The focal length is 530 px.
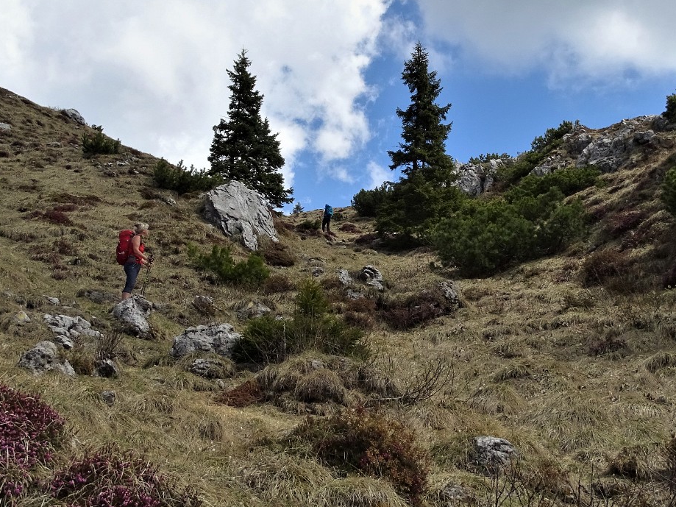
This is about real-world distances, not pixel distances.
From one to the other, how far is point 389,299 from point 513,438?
350 inches

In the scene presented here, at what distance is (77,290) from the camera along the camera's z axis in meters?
12.6

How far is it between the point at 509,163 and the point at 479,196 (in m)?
5.51

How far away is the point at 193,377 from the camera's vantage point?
8.48 metres

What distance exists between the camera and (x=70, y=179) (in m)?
24.6

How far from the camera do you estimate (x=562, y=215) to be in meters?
17.8

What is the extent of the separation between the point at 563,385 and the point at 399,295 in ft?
24.4

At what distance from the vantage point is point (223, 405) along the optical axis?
7457 millimetres

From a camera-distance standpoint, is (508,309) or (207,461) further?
(508,309)

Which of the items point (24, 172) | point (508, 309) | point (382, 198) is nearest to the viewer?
point (508, 309)

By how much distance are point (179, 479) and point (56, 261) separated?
12445 mm

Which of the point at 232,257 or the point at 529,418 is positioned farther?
the point at 232,257

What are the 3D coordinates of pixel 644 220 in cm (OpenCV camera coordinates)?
(968, -105, 1655)

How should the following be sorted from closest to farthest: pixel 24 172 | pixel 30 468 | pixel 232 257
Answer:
pixel 30 468 < pixel 232 257 < pixel 24 172

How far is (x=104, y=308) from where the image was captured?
38.7 ft

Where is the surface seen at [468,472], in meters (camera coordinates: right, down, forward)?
(1.36, 2.24, 5.57)

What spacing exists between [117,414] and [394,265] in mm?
16573

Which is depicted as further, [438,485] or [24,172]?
[24,172]

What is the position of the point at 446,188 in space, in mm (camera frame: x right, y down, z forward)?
(5527, -3350, 26926)

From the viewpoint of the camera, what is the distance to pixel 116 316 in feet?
35.7

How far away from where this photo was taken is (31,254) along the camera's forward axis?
14.8 meters

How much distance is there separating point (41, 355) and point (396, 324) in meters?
8.34

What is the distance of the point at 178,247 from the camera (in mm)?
18195
